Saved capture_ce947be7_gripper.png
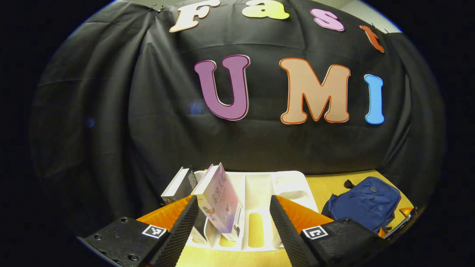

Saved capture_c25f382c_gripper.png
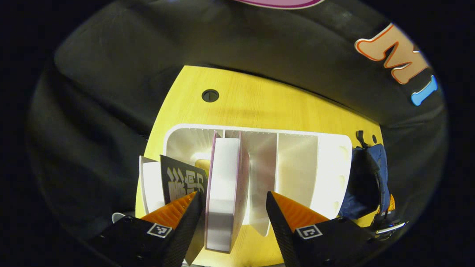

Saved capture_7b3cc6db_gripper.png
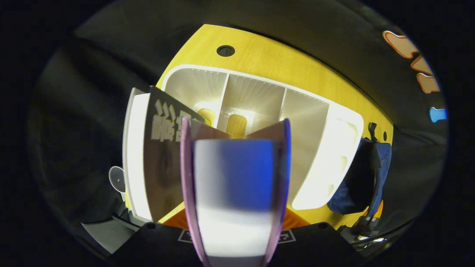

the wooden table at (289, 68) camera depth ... 380 millimetres.
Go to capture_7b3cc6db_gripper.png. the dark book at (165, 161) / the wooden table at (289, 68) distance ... 433 millimetres.
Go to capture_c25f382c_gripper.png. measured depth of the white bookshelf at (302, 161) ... 251 millimetres.
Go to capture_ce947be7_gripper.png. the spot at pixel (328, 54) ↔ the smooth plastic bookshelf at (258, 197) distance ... 649 millimetres.
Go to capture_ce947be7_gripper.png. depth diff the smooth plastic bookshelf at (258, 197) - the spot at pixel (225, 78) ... -98 millimetres.
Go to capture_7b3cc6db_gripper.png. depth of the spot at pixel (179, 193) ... 165 millimetres.
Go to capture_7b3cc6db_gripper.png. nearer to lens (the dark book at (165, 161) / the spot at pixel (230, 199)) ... The spot at pixel (230, 199).
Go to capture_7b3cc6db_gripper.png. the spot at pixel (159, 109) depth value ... 123 millimetres.
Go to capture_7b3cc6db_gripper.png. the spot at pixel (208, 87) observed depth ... 230 millimetres.
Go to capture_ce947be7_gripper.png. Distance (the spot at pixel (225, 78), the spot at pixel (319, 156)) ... 553 millimetres.
